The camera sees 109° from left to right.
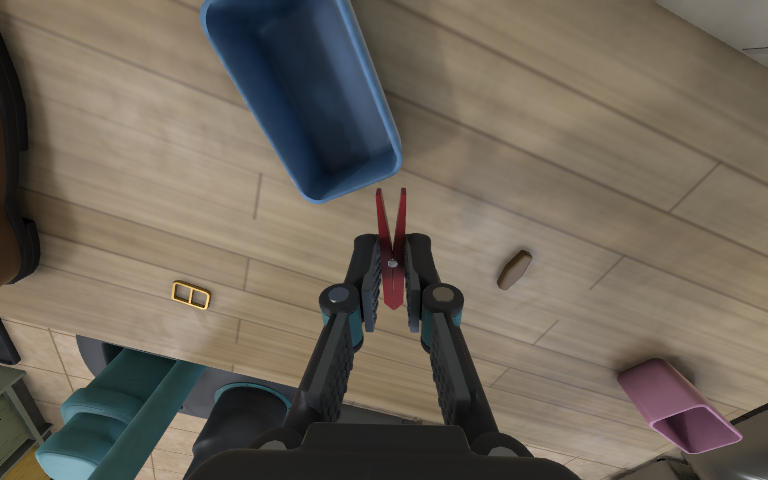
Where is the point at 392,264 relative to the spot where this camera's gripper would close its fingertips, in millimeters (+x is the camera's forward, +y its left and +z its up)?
(8, 0, 2)

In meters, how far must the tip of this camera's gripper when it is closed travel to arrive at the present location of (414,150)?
0.099

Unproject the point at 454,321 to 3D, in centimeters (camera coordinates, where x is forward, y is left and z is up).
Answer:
(9.7, -2.5, -2.9)

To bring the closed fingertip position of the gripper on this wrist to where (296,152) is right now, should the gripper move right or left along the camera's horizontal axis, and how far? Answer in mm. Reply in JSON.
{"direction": "left", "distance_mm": 56}

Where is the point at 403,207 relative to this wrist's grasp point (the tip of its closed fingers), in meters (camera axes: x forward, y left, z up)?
(-0.008, -0.005, 0.030)

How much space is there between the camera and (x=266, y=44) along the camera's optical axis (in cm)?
16.2

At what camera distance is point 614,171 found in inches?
7.73

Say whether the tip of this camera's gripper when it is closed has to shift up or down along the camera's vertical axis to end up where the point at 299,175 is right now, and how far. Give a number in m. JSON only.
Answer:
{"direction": "up", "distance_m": 0.052}

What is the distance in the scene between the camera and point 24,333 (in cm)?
109.6

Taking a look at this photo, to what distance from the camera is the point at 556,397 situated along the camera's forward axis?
34.2 centimetres

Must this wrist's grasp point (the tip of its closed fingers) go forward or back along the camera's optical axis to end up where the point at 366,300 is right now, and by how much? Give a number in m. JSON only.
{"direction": "back", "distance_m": 0.028}

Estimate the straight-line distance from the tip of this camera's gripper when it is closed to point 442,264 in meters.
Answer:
0.119

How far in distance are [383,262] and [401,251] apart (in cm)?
1.2

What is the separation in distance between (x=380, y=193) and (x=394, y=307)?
0.227ft

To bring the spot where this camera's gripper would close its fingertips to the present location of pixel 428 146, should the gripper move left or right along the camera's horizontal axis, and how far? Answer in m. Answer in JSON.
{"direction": "right", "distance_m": 0.027}

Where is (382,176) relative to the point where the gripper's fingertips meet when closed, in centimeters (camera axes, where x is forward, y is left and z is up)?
(1.6, 0.5, 4.9)

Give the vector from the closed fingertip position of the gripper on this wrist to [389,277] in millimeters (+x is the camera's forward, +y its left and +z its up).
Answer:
(13, 1, -6)

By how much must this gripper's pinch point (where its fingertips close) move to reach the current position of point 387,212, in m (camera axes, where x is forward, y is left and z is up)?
(0.084, 0.001, 0.036)

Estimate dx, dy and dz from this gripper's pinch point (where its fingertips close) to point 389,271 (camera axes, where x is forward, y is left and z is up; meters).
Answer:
(0.011, 0.001, -0.002)
